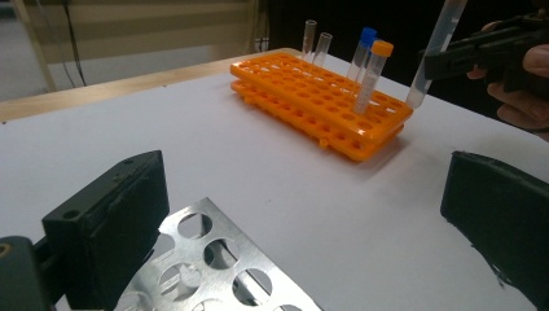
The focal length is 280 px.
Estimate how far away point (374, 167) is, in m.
0.339
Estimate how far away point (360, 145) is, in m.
0.334
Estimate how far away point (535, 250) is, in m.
0.067
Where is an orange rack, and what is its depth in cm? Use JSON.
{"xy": [306, 95], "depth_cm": 37.0}
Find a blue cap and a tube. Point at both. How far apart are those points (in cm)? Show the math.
Blue cap: at (368, 31), depth: about 33.7 cm
Tube: at (382, 48), depth: about 29.0 cm
Offset in the image plane: about 3.8 cm
Depth offset = 33.7 - 29.0 = 4.7 cm
Total distance = sqrt(offset in the image plane^2 + depth offset^2) = sqrt(3.8^2 + 4.7^2) = 6.0 cm
